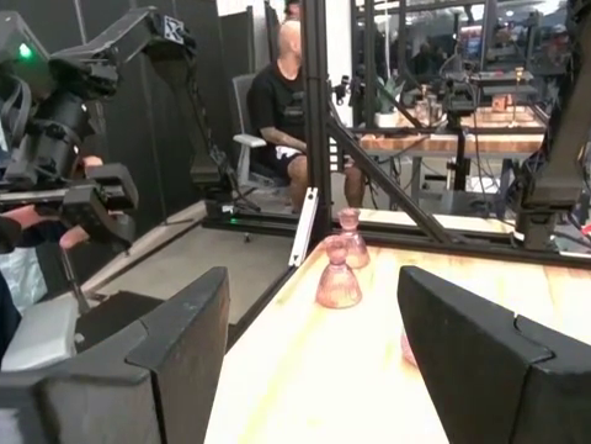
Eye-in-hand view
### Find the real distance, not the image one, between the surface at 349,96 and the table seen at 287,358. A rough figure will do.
approximately 1794 millimetres

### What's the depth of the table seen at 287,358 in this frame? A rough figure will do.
approximately 470 millimetres

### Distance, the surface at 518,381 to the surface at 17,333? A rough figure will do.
approximately 807 millimetres

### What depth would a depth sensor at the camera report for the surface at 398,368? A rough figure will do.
approximately 445 millimetres

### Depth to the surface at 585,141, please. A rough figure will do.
approximately 546 millimetres

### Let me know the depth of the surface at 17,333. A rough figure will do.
approximately 667 millimetres

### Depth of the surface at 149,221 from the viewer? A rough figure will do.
approximately 3015 millimetres

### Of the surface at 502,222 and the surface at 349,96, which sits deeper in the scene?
the surface at 349,96

